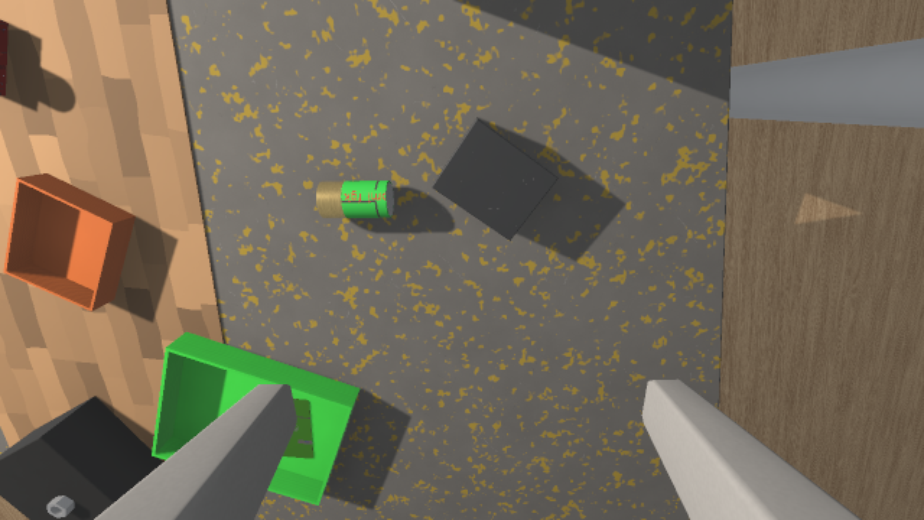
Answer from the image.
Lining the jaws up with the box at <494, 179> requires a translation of 2.4 cm to the right and 0.5 cm up.
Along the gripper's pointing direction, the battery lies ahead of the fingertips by 26.9 cm.
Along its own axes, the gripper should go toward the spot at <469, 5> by 0.3 cm to the right and 13.7 cm up.
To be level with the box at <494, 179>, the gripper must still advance 26.2 cm.
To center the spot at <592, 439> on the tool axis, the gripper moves 14.7 cm to the right and 29.7 cm down.
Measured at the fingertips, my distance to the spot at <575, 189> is 31.2 cm.
